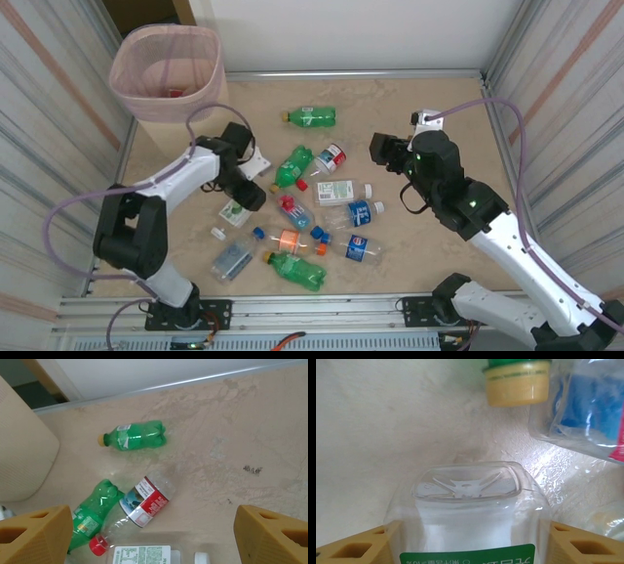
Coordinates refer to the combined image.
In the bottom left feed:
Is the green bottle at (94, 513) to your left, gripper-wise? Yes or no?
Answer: Yes.
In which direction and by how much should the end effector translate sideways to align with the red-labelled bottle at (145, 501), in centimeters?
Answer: Left: 1.4 centimeters.
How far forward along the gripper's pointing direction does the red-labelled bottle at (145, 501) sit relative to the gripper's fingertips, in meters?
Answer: 0.206 meters.
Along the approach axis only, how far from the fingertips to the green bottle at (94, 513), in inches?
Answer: 8.6 inches.
